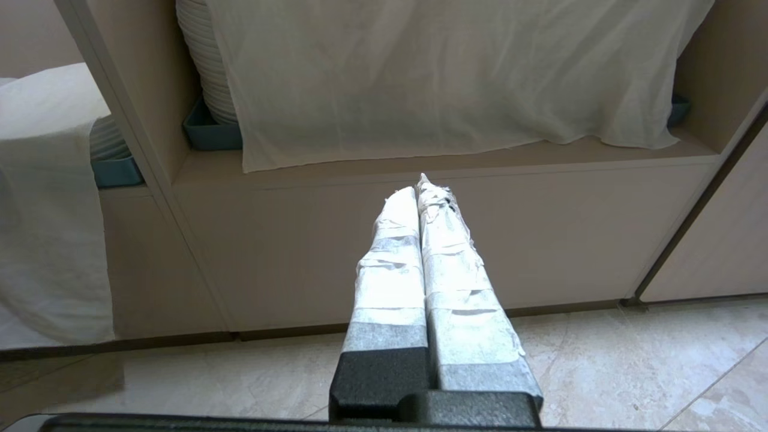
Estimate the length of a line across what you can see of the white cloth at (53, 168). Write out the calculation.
True size ≈ 44.4 cm
Edges: (51, 69), (57, 344)
Size in the image = sqrt((57 - 51)^2 + (344 - 69)^2) = 275 px
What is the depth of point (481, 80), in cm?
55.4
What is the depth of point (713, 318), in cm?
82.8
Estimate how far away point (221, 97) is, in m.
0.56
